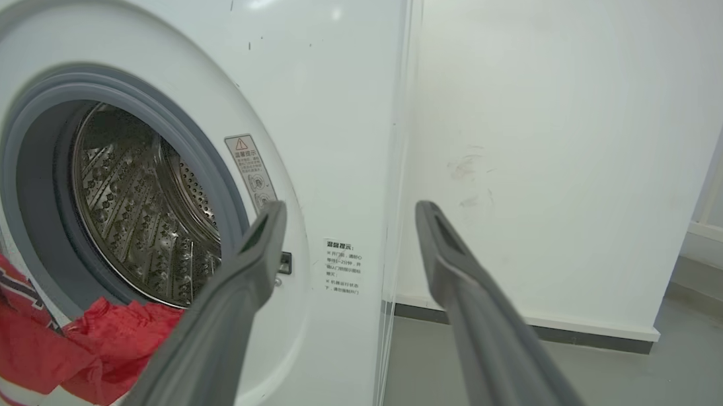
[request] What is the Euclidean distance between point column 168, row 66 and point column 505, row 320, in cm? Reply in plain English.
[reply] Taking depth into account, point column 168, row 66 and point column 505, row 320 are 31.5cm apart.
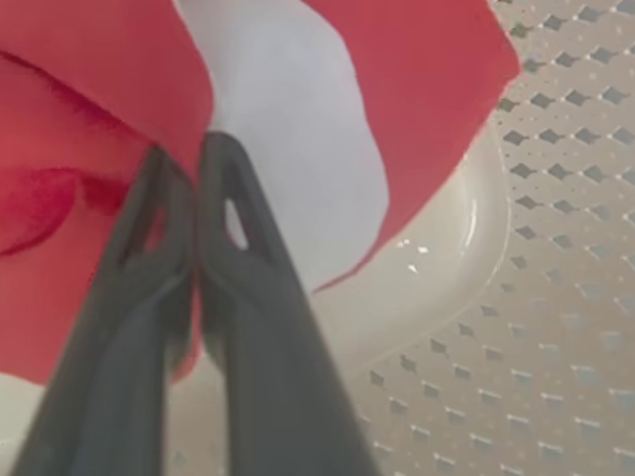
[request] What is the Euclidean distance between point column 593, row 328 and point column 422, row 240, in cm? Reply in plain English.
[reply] Taking depth into account, point column 593, row 328 and point column 422, row 240 are 6.7cm apart.
